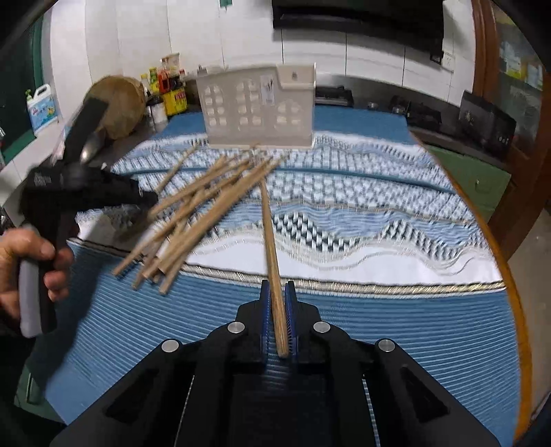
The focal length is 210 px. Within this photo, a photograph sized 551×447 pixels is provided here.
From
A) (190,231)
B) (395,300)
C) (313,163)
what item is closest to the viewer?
(395,300)

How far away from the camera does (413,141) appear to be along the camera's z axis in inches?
14.16

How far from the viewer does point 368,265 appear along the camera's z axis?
0.166m

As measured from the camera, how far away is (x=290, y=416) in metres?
0.092

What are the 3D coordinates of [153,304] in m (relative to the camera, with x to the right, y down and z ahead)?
(-0.102, 0.059, 0.150)

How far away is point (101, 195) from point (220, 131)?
0.827 feet

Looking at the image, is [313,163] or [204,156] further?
[204,156]

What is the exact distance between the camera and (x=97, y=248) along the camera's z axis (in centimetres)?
19.8

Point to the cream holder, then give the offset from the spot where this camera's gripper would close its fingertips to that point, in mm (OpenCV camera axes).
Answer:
(260,106), offset (-22, -228, 148)

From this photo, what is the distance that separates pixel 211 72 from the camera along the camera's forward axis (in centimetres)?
24.7

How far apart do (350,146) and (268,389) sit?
352 millimetres

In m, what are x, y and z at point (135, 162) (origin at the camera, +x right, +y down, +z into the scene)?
(-0.289, -0.148, 0.354)

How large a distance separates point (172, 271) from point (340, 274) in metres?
0.141

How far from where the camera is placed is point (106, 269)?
0.176m

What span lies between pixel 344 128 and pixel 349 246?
0.322 meters

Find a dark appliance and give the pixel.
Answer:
(486, 124)

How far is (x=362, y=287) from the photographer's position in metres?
0.152

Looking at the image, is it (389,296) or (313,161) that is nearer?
(389,296)

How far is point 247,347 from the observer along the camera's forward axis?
0.225 feet
